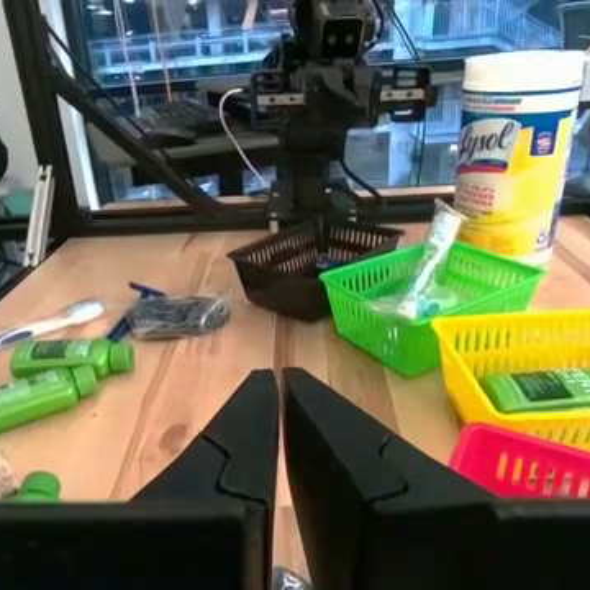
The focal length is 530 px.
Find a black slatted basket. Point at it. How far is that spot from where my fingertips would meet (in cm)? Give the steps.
Where the fingertips would meet: at (286, 386), depth ~ 10.9 cm
Black slatted basket: at (287, 287), depth ~ 50.1 cm
Ahead = object depth - fingertip depth = 50.1 - 10.9 = 39.2 cm
Right of the fingertips ~ 3.9 cm
Down from the fingertips ~ -2.6 cm
Distance = sqrt(ahead**2 + right**2 + down**2) = sqrt(39.2**2 + 3.9**2 + (-2.6)**2) = 39.5 cm
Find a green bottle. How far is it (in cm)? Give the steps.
Pixel: (48, 394)
Edges: (22, 381), (35, 419)
Apparent span = sqrt((35 - 22)**2 + (419 - 381)**2) = 40 px
Actual span ~ 3.1 cm
Distance from the camera = focal length * actual span / apparent span = 530 * 3.1 / 40 = 41.1 cm
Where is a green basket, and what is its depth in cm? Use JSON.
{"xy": [361, 325], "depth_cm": 43.6}
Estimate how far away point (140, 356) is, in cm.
47.5
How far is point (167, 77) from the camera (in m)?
3.327
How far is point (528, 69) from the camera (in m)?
0.508
